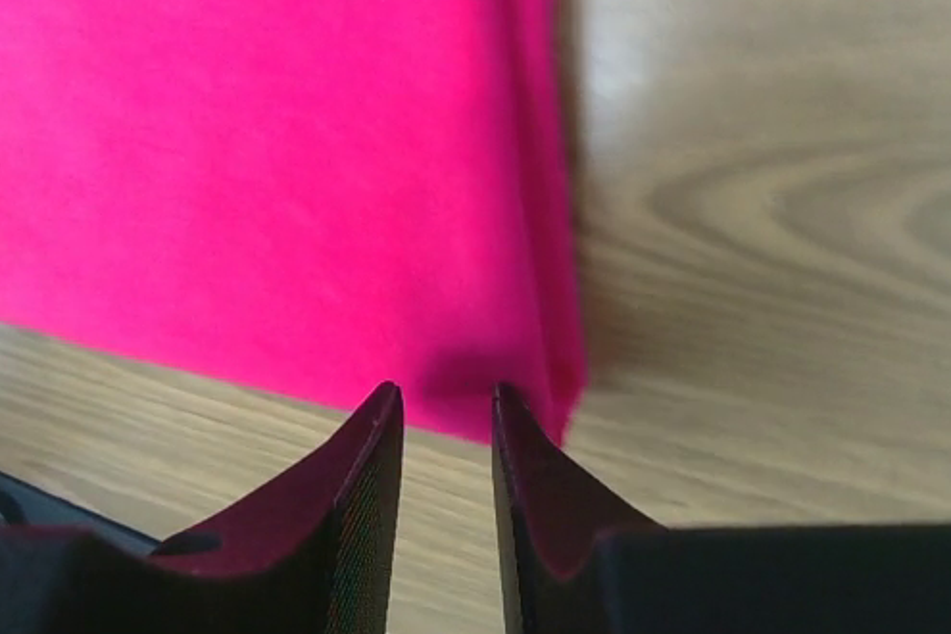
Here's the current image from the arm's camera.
Query: gripper axis vs the red cloth at (206, 106): inside 2.6 centimeters? Answer yes or no.
Result: no
Query: Report the depth value at the red cloth at (206, 106). Use centimetres.
Result: approximately 15.0 centimeters
